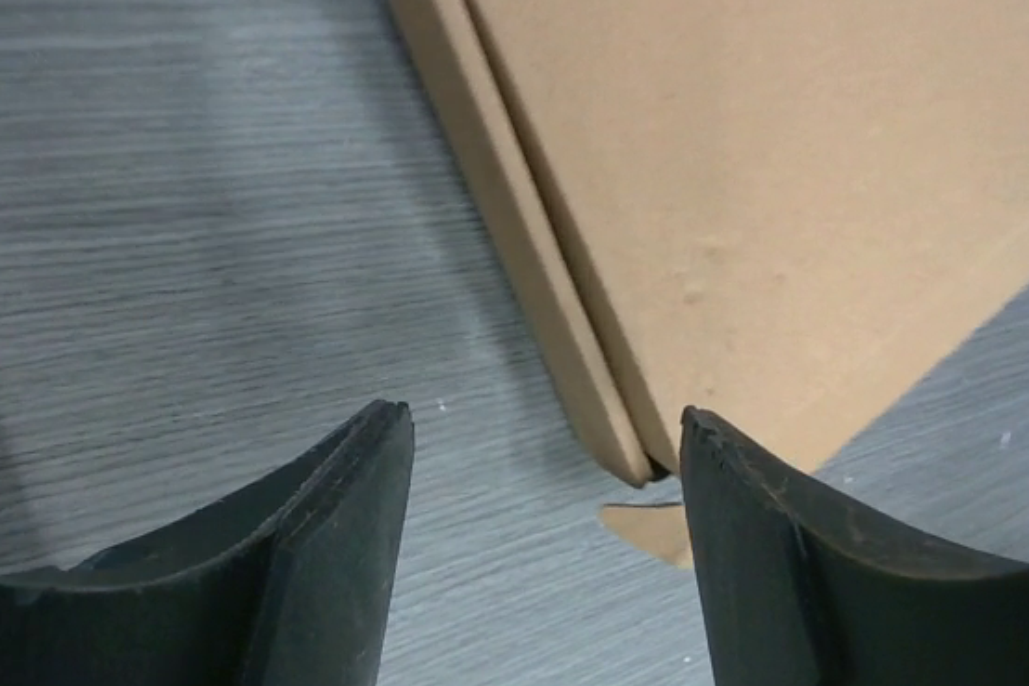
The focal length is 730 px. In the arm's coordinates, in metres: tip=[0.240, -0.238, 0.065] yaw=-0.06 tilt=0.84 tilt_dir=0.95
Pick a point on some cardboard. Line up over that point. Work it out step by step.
Cardboard: pixel (771, 127)
Spot straight below the gripper: (453, 371)
Error right in the image: about 0.064 m
Error up in the image: about 0.061 m
Image right, in the arm's axes = (cos(yaw), sin(yaw)) = (cos(-0.06), sin(-0.06)) = (0.998, -0.060)
Image up, in the arm's axes = (-sin(yaw), cos(yaw)) = (0.060, 0.998)
Move = error right * image right + error up * image up = 0.064 * (0.998, -0.060) + 0.061 * (0.060, 0.998) = (0.068, 0.057) m
Goal = tip + move = (0.240, -0.238) + (0.068, 0.057) = (0.308, -0.181) m
Distance to move = sqrt(0.068^2 + 0.057^2) = 0.089 m
Already lined up (within 0.02 m)? 0.089 >= 0.02, so no
